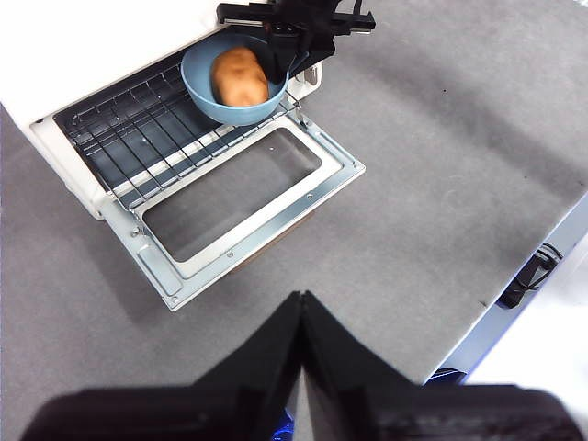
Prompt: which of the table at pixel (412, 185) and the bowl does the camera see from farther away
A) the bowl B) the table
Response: B

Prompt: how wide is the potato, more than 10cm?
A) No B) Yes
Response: A

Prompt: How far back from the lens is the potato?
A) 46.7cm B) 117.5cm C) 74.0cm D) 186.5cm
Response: A

